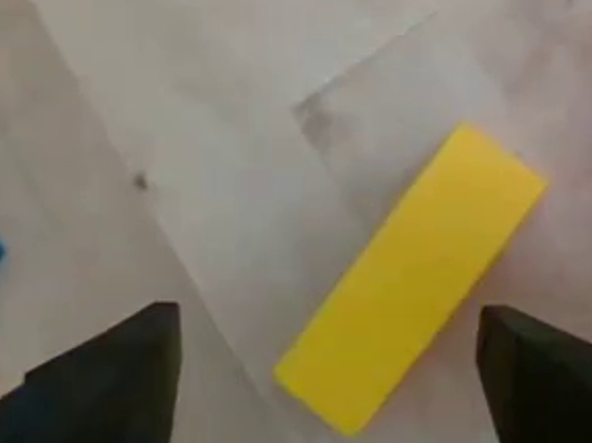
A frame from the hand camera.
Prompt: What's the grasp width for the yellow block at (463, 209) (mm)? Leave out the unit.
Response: 23

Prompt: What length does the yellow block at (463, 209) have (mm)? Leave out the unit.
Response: 73

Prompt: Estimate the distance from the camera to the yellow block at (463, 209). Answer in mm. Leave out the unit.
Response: 150

